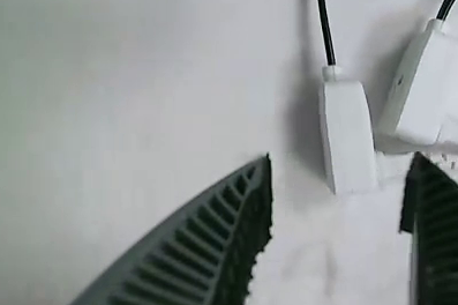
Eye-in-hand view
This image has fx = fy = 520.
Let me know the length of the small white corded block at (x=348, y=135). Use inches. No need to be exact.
2in.
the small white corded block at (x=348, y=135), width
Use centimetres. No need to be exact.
2cm.
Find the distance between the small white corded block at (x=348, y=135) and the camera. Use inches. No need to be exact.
9in.
